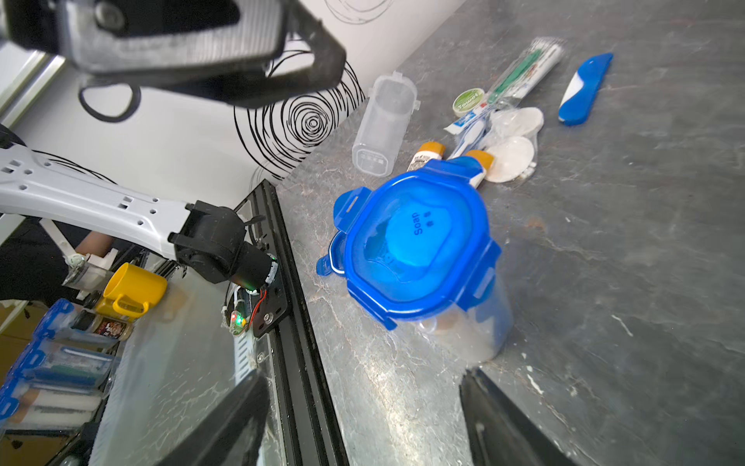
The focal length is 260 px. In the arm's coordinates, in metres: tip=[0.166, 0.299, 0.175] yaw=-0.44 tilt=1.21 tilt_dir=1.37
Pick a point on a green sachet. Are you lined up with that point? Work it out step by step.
Green sachet: at (519, 72)
Spot straight below the gripper: (476, 423)
Gap right in the picture ≈ 0.149 m
Gap up in the picture ≈ 0.342 m
Picture right, in the arm's axes = (cos(yaw), sin(yaw)) = (cos(-0.44), sin(-0.44)) = (0.905, -0.426)
Picture up, in the arm's axes = (-sin(yaw), cos(yaw)) = (0.426, 0.905)
Move = gap right * picture right + gap up * picture up = 0.149 * (0.905, -0.426) + 0.342 * (0.426, 0.905) = (0.281, 0.246) m
Target = tip + move = (0.166, 0.299) + (0.281, 0.246) = (0.447, 0.545) m
Distance to move = sqrt(0.281^2 + 0.246^2) = 0.373 m
Lined up (within 0.02 m)? 0.373 >= 0.02, so no
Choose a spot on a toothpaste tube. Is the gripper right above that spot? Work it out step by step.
Toothpaste tube: at (468, 117)
Spot straight below the gripper: (476, 423)
Gap right in the picture ≈ 0.075 m (as if seen from straight overhead; perspective puts the point's pixel left of the landing spot)
Gap up in the picture ≈ 0.313 m
Picture right, in the arm's axes = (cos(yaw), sin(yaw)) = (cos(-0.44), sin(-0.44)) = (0.905, -0.426)
Picture up, in the arm's axes = (-sin(yaw), cos(yaw)) = (0.426, 0.905)
Move = gap right * picture right + gap up * picture up = 0.075 * (0.905, -0.426) + 0.313 * (0.426, 0.905) = (0.201, 0.251) m
Target = tip + move = (0.166, 0.299) + (0.201, 0.251) = (0.367, 0.550) m
Distance to move = sqrt(0.201^2 + 0.251^2) = 0.322 m
Lined up (within 0.02 m)? 0.322 >= 0.02, so no
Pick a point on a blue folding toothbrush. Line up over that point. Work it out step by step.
Blue folding toothbrush: at (582, 90)
Spot straight below the gripper: (476, 423)
Gap right in the picture ≈ 0.191 m
Gap up in the picture ≈ 0.284 m
Picture right, in the arm's axes = (cos(yaw), sin(yaw)) = (cos(-0.44), sin(-0.44)) = (0.905, -0.426)
Picture up, in the arm's axes = (-sin(yaw), cos(yaw)) = (0.426, 0.905)
Move = gap right * picture right + gap up * picture up = 0.191 * (0.905, -0.426) + 0.284 * (0.426, 0.905) = (0.294, 0.176) m
Target = tip + move = (0.166, 0.299) + (0.294, 0.176) = (0.460, 0.475) m
Distance to move = sqrt(0.294^2 + 0.176^2) = 0.343 m
Already lined up (within 0.02 m)? 0.343 >= 0.02, so no
